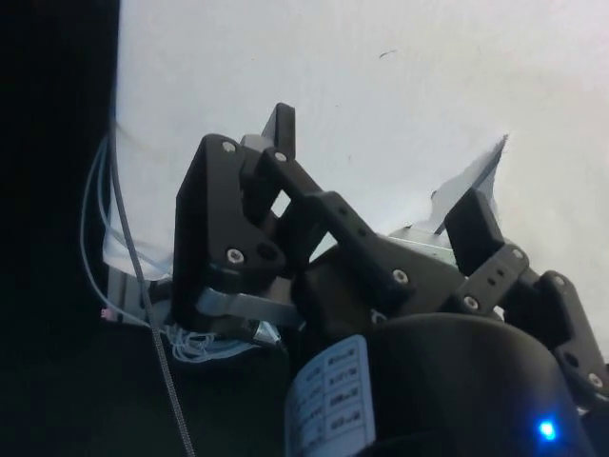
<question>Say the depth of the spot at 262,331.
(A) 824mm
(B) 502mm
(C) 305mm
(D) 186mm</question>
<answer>(A) 824mm</answer>
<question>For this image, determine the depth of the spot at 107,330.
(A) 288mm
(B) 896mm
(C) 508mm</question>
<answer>(B) 896mm</answer>
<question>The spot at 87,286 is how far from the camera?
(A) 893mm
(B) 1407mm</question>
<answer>(A) 893mm</answer>
